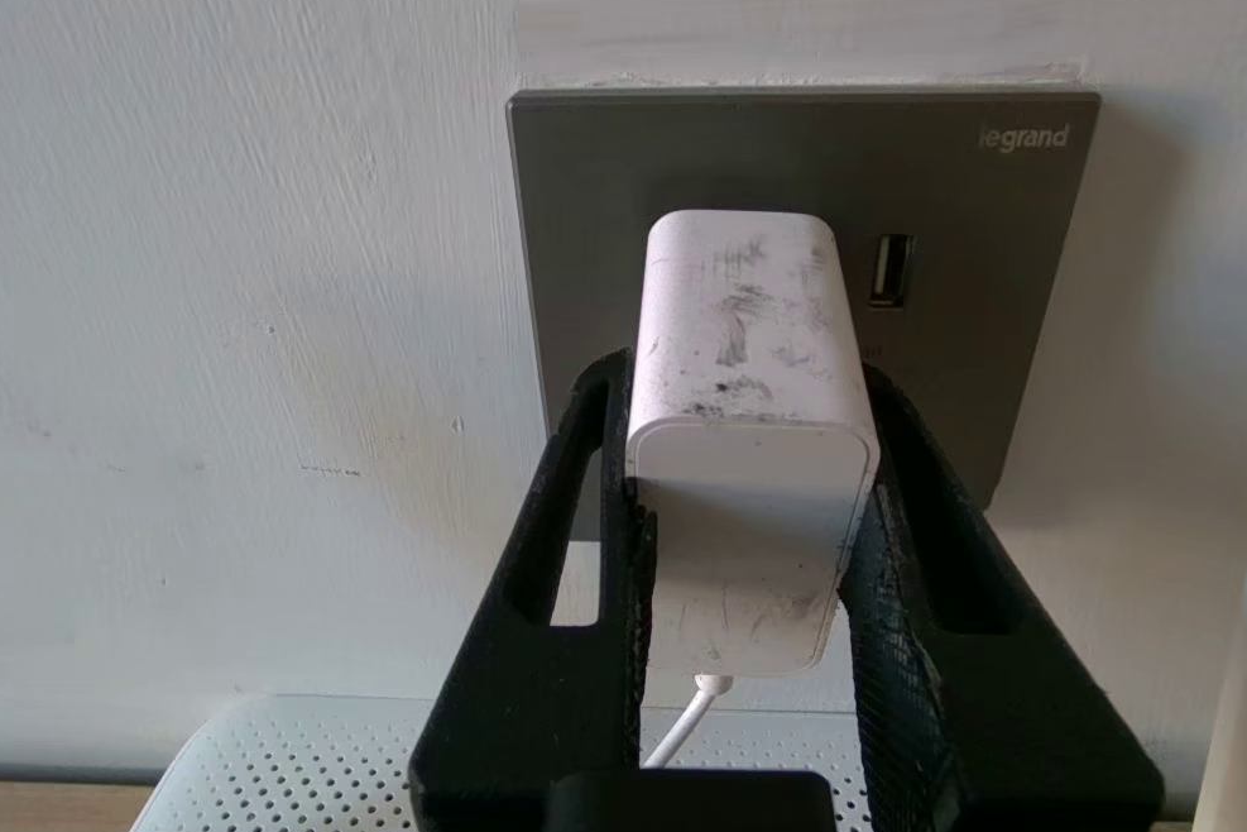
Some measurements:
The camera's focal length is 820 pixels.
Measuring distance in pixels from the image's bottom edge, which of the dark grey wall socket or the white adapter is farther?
The dark grey wall socket.
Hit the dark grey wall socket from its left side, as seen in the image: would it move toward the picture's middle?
No.
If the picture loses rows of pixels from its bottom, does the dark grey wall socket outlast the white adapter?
Yes.
